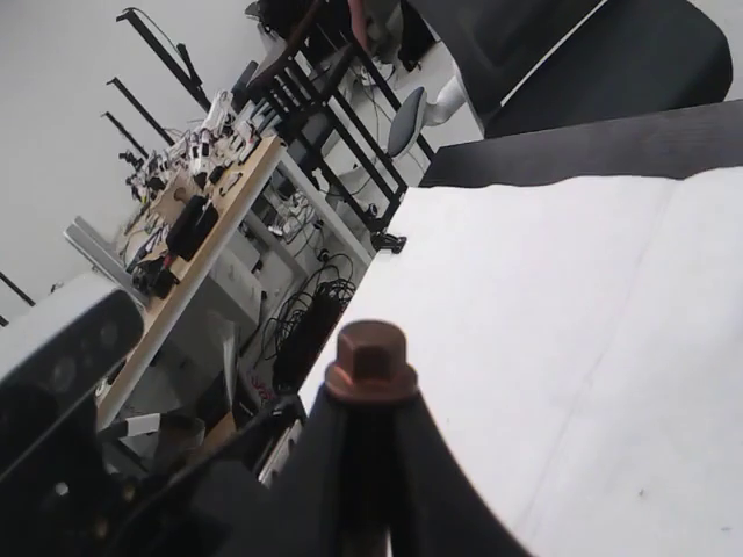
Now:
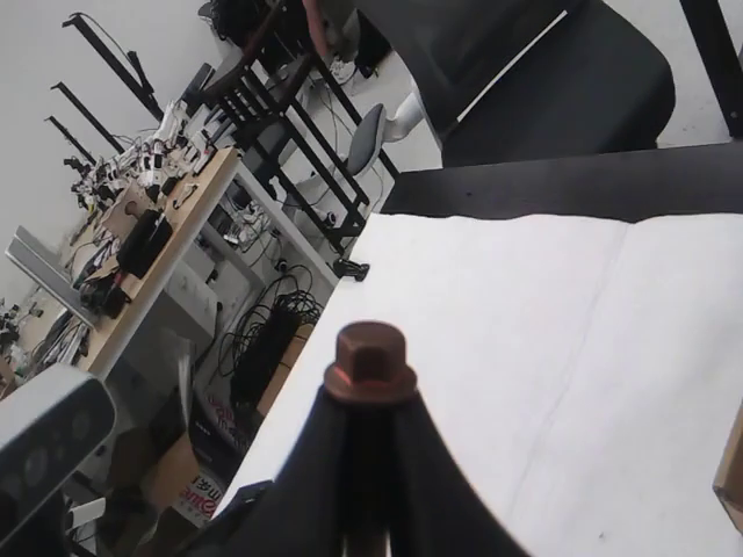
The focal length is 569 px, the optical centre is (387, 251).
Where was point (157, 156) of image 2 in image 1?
[204, 144]
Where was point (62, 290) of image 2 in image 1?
[115, 272]
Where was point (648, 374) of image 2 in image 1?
[695, 327]
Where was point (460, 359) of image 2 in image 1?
[496, 322]
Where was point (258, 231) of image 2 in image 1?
[302, 222]
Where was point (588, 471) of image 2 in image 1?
[628, 426]
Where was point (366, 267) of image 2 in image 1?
[403, 239]
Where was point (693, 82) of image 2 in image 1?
out of view
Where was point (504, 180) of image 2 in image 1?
[545, 147]
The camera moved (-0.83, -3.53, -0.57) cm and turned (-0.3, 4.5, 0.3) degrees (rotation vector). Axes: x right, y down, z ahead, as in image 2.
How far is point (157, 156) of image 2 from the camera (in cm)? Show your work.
Same point in image 1: (204, 144)
Lens distortion: small
With the camera's turn undone = (204, 144) rotated by (0.3, -4.5, -0.3) degrees = (152, 139)
Disparity in y = 139 − 156 = -17 px
Pixels from centre = 139 − 251 = -112 px
Depth = (focal length × move down − pixels from centre × move ahead) / disparity = (569 × (-3.53) − (-112) × (-0.57)) / (-17) = (-2008.57 − 63.84) / (-17) = -2072.41 / (-17) = 121.9 cm
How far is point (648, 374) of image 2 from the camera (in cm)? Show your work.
Same point in image 1: (695, 327)
Lens distortion: small
With the camera's turn undone = (695, 327) rotated by (0.3, -4.5, -0.3) degrees = (640, 320)
Disparity in y = 320 − 374 = -54 px
Pixels from centre = 320 − 251 = 69 px
Depth = (focal length × move down − pixels from centre × move ahead) / disparity = (569 × (-3.53) − 69 × (-0.57)) / (-54) = (-2008.57 − (-39.33)) / (-54) = -1969.24 / (-54) = 36.5 cm
